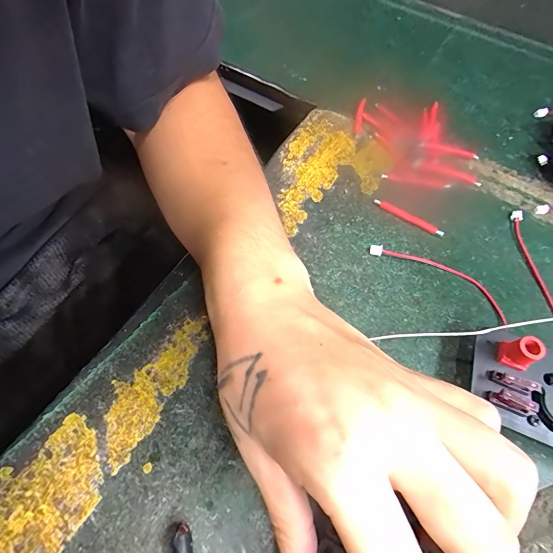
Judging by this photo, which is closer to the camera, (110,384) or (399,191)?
(110,384)

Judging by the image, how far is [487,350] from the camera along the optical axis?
21.9 centimetres

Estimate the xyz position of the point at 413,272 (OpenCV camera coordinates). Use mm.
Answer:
(103, -3, 265)

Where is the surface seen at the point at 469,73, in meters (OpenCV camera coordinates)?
(0.218, -0.230, 0.399)

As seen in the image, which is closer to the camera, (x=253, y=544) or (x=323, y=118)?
(x=253, y=544)

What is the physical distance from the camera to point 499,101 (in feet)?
1.248

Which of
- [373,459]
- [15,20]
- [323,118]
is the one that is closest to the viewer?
[373,459]

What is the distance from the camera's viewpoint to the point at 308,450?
11.8 centimetres

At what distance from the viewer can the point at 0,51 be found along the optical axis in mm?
168

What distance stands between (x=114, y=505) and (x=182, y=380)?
70mm

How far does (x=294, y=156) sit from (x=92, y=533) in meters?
0.294

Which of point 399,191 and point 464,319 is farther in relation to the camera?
point 399,191

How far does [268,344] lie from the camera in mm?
147

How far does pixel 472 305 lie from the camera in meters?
0.255

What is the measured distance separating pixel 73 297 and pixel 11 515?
0.620 ft

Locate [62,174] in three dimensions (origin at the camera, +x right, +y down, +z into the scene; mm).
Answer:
(-155, -74, 255)

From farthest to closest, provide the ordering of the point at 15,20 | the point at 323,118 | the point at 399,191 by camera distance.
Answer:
1. the point at 323,118
2. the point at 399,191
3. the point at 15,20

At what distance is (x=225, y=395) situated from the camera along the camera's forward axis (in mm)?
153

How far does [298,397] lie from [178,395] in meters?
0.112

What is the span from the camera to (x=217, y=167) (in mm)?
224

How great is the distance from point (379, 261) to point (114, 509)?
227 millimetres

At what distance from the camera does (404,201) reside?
11.75 inches

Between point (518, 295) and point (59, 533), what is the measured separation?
321mm
